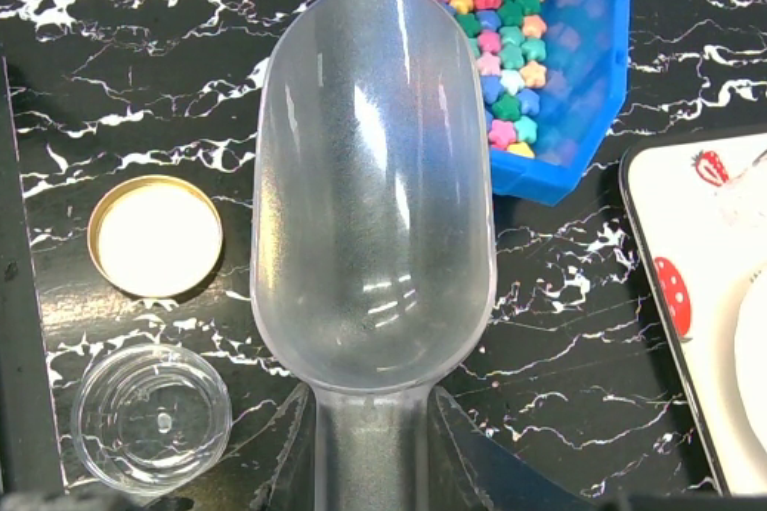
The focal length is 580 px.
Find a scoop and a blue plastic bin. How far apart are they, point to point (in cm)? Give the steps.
Scoop: pixel (376, 256), depth ≈ 14.0 cm
Blue plastic bin: pixel (585, 12), depth ≈ 42.7 cm
Difference in the image plane ≈ 26.5 cm
Depth difference = 42.7 − 14.0 = 28.7 cm
Total distance = √(difference in the image plane² + depth difference²) = √(26.5² + 28.7²) = 39.1 cm
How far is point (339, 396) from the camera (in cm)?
13.3
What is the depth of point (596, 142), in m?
0.384
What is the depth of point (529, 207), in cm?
46.4
